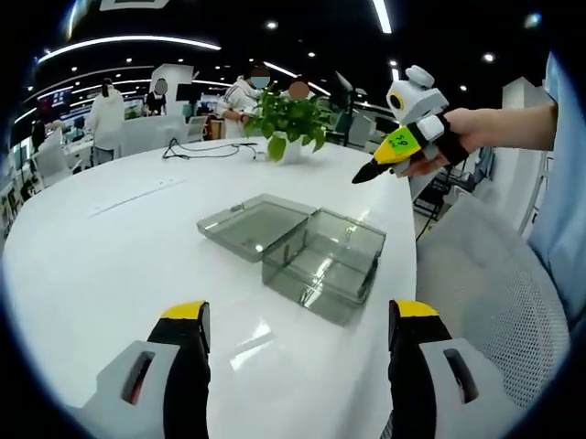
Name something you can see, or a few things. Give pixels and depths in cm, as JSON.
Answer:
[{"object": "box", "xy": [322, 262], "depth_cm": 27.2}]

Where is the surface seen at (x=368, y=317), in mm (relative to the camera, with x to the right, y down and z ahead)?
(83, 116, 194)

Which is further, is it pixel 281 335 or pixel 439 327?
pixel 281 335

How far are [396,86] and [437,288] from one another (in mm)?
302

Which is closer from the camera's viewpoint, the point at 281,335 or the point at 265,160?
the point at 281,335

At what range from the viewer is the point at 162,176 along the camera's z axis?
46.5 cm

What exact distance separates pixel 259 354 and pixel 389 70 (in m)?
5.165

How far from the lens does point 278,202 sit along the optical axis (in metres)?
0.359

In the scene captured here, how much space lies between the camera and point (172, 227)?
279mm

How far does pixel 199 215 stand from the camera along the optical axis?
12.78 inches

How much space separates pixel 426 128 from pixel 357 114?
18.762ft

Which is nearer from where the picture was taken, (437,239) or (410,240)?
(437,239)

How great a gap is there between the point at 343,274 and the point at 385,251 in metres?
0.116

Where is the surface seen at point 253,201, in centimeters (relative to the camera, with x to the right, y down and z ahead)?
(-8.0, -3.2, 34.4)

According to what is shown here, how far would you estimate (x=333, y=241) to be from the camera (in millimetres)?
320

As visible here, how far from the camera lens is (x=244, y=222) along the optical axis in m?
0.284

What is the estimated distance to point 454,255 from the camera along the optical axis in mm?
239

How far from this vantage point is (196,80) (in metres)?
4.011
